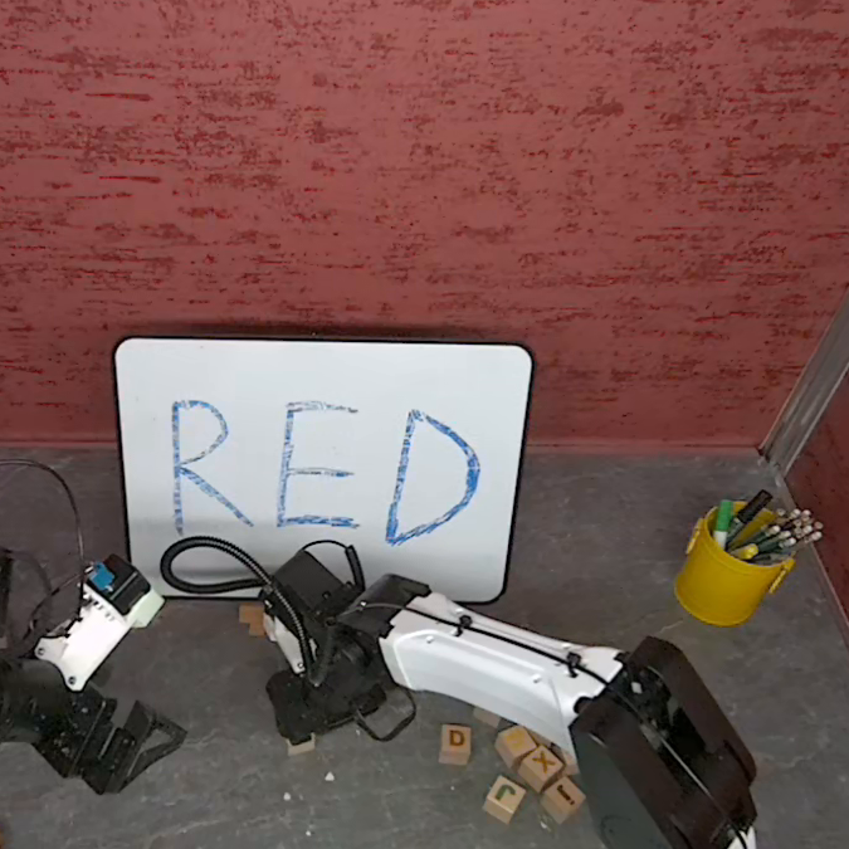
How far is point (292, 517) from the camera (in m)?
0.967
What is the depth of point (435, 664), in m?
0.652
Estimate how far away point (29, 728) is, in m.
0.609
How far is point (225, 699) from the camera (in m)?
1.005
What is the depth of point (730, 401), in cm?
120.5
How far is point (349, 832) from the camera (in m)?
0.902
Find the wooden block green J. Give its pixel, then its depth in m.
(504, 794), 0.900 m
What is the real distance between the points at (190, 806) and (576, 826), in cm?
38.7
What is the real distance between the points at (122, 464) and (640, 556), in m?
0.638
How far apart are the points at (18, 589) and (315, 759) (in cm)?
44.4
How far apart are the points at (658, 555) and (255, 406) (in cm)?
55.3
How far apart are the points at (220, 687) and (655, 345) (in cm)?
68.0
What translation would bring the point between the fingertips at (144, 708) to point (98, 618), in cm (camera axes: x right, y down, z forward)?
-1.6, -8.0, -8.7
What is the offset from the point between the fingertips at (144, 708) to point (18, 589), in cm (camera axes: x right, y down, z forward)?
-6.3, -10.2, -11.8
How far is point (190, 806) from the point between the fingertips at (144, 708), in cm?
23.4
